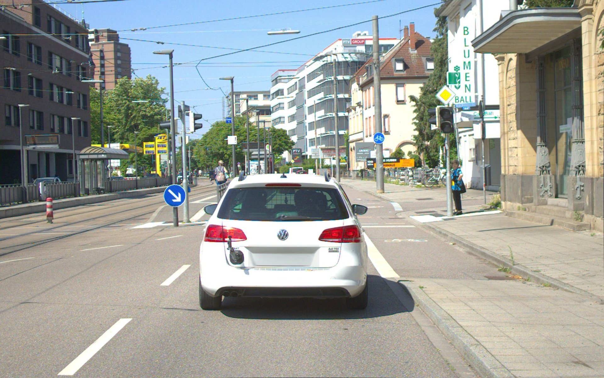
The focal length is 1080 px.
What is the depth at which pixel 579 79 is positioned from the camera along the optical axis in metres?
23.2

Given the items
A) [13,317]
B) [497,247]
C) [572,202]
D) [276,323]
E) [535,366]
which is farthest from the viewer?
[572,202]

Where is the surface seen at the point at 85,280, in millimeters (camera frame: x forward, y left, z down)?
(14832, 2951, 1306)

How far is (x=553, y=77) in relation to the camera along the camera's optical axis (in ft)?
92.0

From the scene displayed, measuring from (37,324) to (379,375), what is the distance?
166 inches

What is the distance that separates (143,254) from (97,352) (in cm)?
1044

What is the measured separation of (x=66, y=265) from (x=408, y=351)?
9.54 metres

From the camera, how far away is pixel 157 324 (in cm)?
1051

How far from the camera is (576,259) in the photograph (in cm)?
1621

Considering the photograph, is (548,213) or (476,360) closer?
(476,360)

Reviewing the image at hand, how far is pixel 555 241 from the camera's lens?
19.5 m

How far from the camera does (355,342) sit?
9400mm

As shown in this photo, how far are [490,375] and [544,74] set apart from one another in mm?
20785

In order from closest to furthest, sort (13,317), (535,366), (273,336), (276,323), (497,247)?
(535,366) → (273,336) → (276,323) → (13,317) → (497,247)

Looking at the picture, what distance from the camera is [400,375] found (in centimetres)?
798

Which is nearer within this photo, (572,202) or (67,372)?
(67,372)

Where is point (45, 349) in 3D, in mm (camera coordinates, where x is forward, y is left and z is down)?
(9253, 2186, 1395)

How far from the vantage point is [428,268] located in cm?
1638

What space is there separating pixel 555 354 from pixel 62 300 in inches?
252

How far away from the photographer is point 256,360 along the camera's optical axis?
338 inches

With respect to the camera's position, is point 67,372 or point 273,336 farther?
point 273,336

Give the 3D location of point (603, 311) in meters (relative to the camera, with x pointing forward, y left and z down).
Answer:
(10.66, -3.00, 1.24)

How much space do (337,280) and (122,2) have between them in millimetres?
24626
